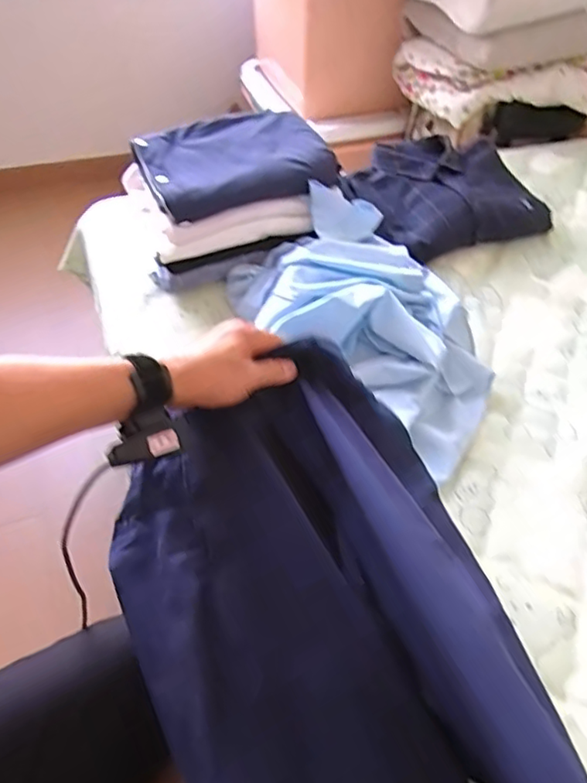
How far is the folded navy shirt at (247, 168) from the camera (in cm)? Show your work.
Opposite edges: (146, 186), (324, 141)
Real size ≈ 28.1 cm
Size in the image = sqrt((324 - 146)^2 + (186 - 141)^2) = 184 px
Focal length ≈ 590 px
Depth = focal length * real size / size in the image = 590 * 28.1 / 184 = 90.1 cm
